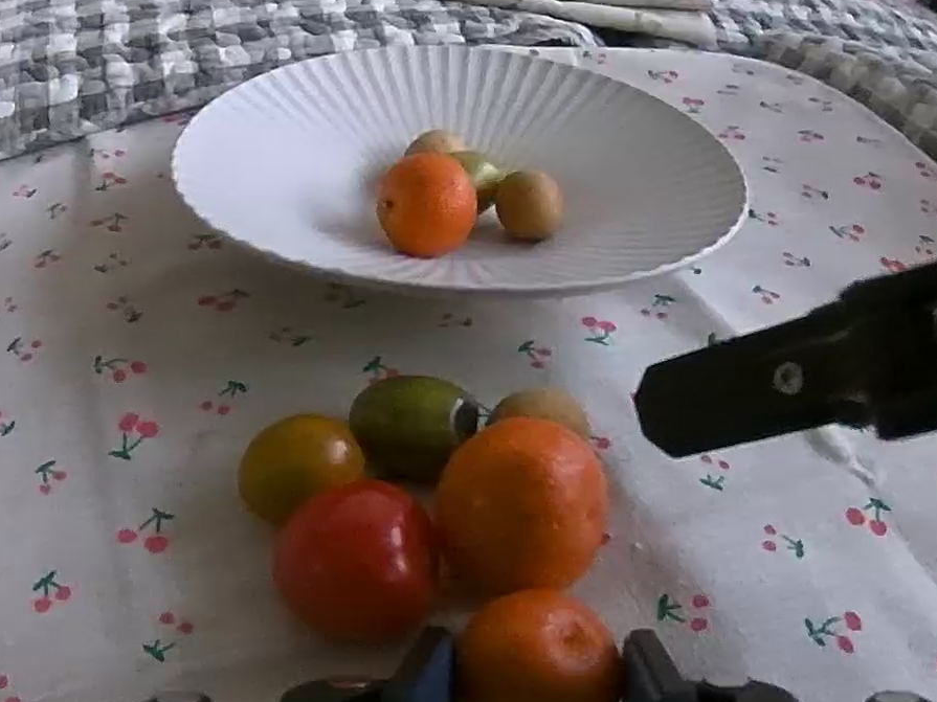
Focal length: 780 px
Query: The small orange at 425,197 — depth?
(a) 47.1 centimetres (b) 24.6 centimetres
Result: b
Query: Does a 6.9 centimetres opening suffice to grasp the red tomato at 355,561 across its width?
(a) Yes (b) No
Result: a
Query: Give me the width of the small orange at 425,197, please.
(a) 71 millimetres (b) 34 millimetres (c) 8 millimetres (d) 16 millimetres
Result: b
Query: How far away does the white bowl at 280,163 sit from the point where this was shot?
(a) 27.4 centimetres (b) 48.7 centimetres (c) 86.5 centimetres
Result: a
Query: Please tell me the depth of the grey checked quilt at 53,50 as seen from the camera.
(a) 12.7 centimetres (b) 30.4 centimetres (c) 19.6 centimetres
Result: b
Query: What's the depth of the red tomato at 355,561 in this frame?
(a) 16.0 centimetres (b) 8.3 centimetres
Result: a
